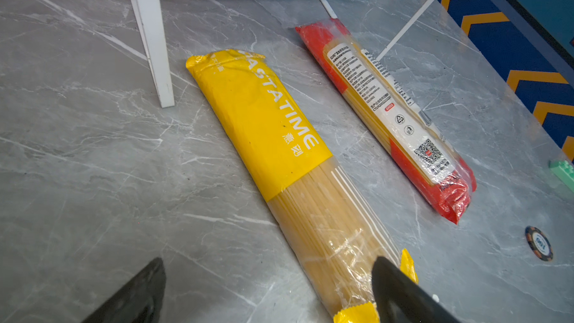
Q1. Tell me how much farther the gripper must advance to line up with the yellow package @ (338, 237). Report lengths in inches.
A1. 2.4 in

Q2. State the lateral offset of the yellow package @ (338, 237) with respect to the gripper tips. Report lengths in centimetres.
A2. right: 5.3 cm

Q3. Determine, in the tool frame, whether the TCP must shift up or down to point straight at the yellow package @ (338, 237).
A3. down

